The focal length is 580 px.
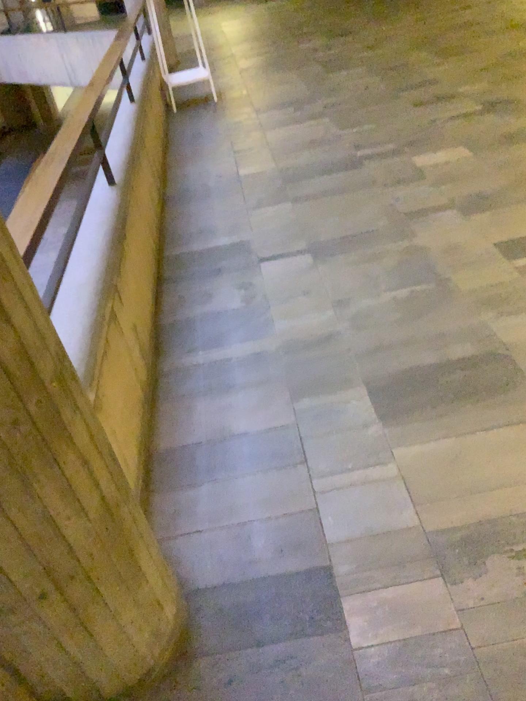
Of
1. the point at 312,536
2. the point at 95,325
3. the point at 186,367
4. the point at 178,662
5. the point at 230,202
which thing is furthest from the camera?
the point at 230,202

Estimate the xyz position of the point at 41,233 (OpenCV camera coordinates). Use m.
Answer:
(-0.70, -0.35, 1.85)

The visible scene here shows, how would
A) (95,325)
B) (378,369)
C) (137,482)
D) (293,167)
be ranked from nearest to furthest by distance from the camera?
(137,482) < (95,325) < (378,369) < (293,167)

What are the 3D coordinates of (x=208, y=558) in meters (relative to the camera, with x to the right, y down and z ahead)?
(-0.17, 0.69, 1.85)

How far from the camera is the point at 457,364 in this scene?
2383 mm

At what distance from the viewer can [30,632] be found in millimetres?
1262

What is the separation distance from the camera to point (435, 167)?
13.5 feet

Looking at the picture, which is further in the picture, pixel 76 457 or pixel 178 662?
pixel 178 662

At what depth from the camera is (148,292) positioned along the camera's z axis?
2.51 metres

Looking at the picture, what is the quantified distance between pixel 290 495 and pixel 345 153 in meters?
3.35

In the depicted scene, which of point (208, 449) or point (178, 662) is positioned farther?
point (208, 449)

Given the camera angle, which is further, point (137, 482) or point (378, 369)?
point (378, 369)

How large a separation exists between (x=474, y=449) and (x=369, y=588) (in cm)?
64

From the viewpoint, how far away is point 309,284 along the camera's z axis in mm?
3104

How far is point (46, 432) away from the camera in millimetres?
1112

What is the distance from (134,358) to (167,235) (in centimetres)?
184

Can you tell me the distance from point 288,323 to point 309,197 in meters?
1.51

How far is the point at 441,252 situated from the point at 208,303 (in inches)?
50.6

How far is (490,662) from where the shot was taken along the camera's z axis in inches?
58.2

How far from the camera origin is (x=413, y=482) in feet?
6.39

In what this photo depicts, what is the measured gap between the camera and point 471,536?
5.78 ft

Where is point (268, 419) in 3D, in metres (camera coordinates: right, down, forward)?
(0.03, 0.30, 2.33)

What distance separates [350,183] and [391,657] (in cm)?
326
